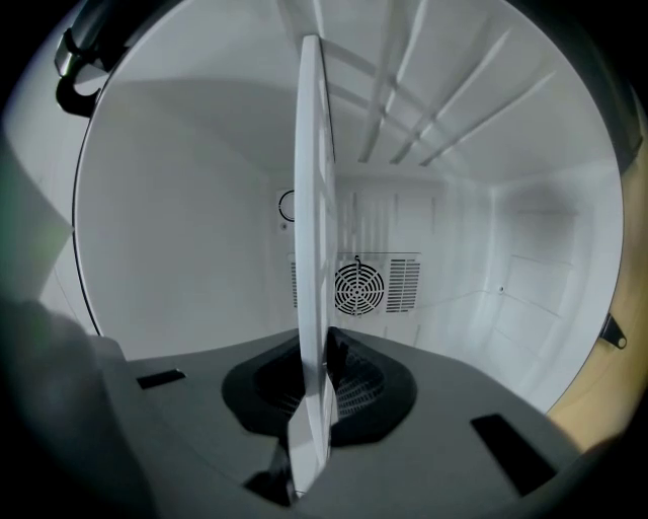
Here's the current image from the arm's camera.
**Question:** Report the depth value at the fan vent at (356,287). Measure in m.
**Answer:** I'd estimate 0.207 meters.

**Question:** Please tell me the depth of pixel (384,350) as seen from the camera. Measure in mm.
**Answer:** About 71 millimeters from the camera.

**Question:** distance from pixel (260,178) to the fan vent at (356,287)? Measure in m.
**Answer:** Roughly 0.202 meters in a straight line.

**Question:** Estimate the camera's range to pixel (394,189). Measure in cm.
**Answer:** Maybe 18.5 centimeters.

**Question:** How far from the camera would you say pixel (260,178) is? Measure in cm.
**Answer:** Pixel (260,178) sits about 19.1 centimeters away.

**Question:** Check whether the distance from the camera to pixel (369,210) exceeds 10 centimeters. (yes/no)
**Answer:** Yes

